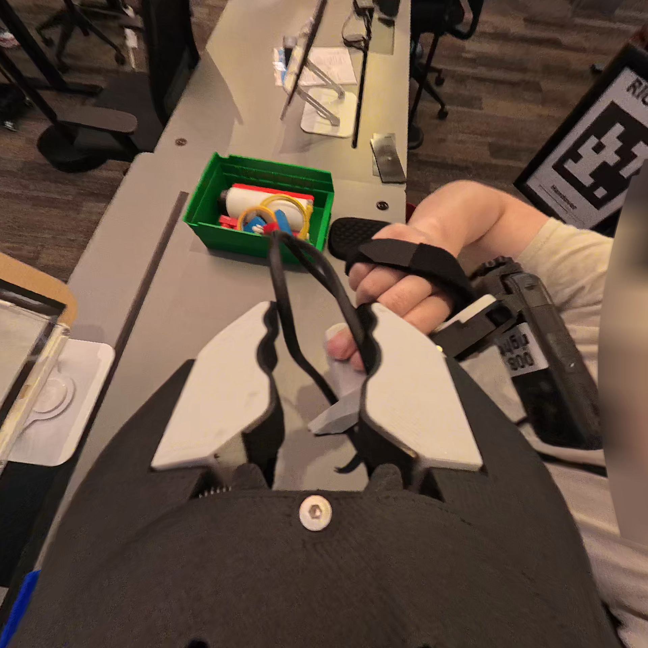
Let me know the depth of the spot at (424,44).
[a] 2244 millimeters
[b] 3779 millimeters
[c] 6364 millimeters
[a] 2244 millimeters
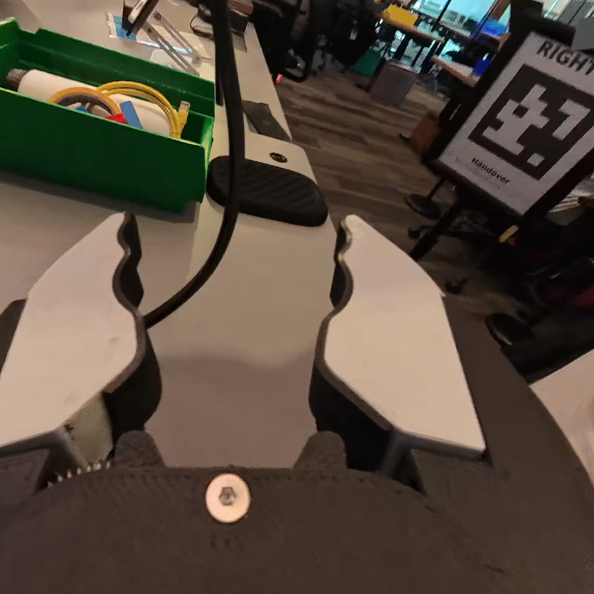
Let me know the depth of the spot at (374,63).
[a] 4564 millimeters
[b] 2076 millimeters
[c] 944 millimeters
[a] 4564 millimeters
